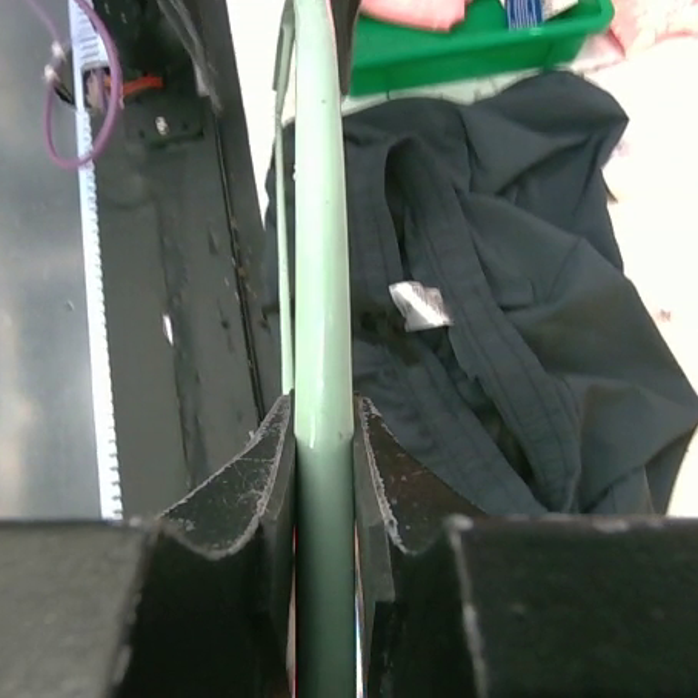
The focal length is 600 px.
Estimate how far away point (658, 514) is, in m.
0.416
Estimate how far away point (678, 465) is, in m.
0.431
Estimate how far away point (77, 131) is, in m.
0.565
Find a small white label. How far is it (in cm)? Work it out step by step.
Pixel: (418, 305)
Endpoints: (410, 282), (428, 328)
Size in the image = √((428 − 410)² + (328 − 282)²) = 49 px
True size ≈ 3.7 cm
Distance = focal length × true size / size in the image = 600 × 3.7 / 49 = 45.3 cm
